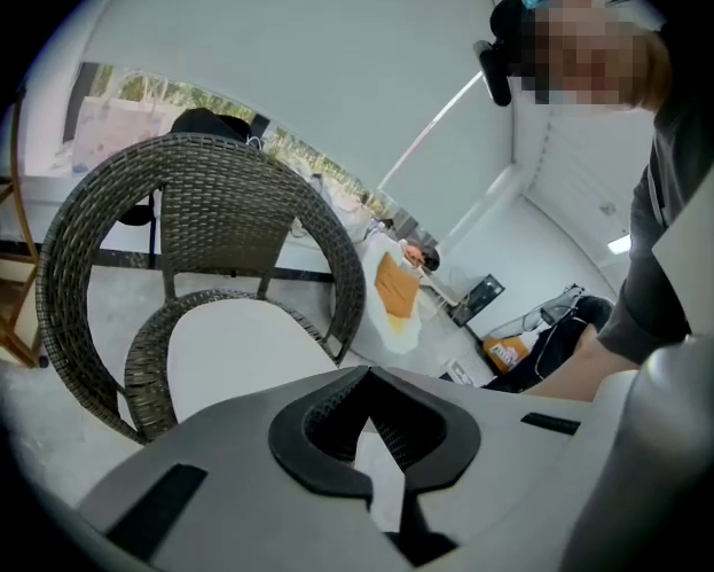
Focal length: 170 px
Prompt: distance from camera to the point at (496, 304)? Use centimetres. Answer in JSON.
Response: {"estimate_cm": 244.4}

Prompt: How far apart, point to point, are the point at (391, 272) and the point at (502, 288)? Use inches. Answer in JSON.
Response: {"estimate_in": 93.3}

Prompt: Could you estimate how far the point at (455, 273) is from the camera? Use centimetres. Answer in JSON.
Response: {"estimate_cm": 234.0}

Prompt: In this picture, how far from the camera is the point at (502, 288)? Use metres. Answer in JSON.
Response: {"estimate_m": 2.256}

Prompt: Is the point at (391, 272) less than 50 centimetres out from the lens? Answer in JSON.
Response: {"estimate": false}

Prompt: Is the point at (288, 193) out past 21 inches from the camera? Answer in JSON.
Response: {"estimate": false}

